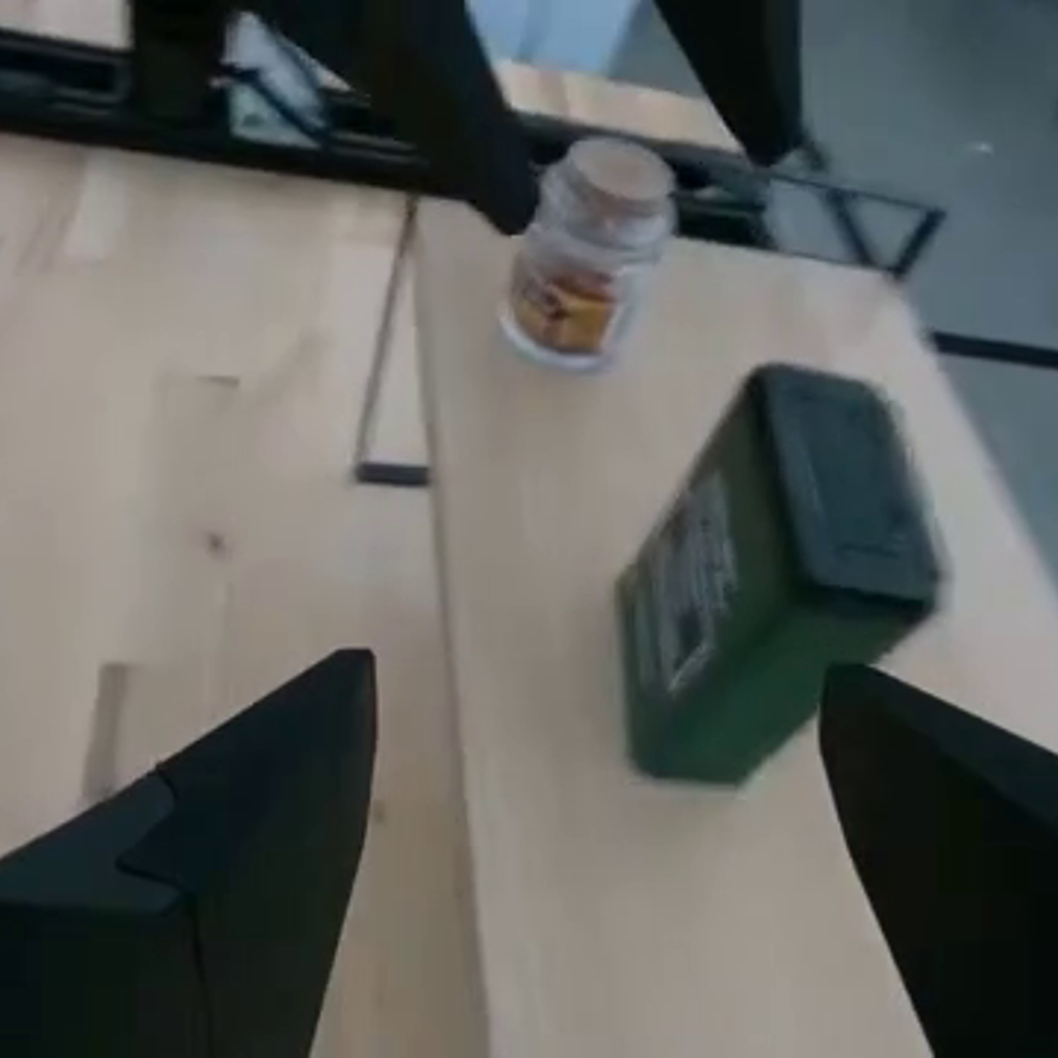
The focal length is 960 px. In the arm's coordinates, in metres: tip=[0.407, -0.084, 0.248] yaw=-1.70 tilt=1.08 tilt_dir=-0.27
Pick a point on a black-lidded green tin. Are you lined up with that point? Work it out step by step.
Black-lidded green tin: at (777, 586)
Going straight down, the gripper lands: below the picture
Offset right in the picture ≈ 0.045 m
Offset up in the picture ≈ 0.046 m
Picture right, in the arm's axes = (cos(yaw), sin(yaw)) = (cos(-1.70), sin(-1.70)) = (-0.129, -0.992)
Picture up, in the arm's axes = (-sin(yaw), cos(yaw)) = (0.992, -0.129)
Move = offset right × picture right + offset up × picture up = 0.045 × (-0.129, -0.992) + 0.046 × (0.992, -0.129) = (0.040, -0.051) m
Target = tip + move = (0.407, -0.084) + (0.040, -0.051) = (0.447, -0.135) m
Length of the move = √(0.040² + (-0.051)²) = 0.065 m
Lined up (within 0.02 m)? 0.065 ≥ 0.02, so no
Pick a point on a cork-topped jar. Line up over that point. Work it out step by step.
Cork-topped jar: at (601, 233)
Going straight down, the gripper lands: below the picture
Offset right in the picture ≈ 0.027 m
Offset up in the picture ≈ 0.183 m
Picture right, in the arm's axes = (cos(yaw), sin(yaw)) = (cos(-1.70), sin(-1.70)) = (-0.129, -0.992)
Picture up, in the arm's axes = (-sin(yaw), cos(yaw)) = (0.992, -0.129)
Move = offset right × picture right + offset up × picture up = 0.027 × (-0.129, -0.992) + 0.183 × (0.992, -0.129) = (0.178, -0.050) m
Target = tip + move = (0.407, -0.084) + (0.178, -0.050) = (0.585, -0.134) m
Length of the move = √(0.178² + (-0.050)²) = 0.185 m
Already lined up (within 0.02 m)? 0.185 ≥ 0.02, so no
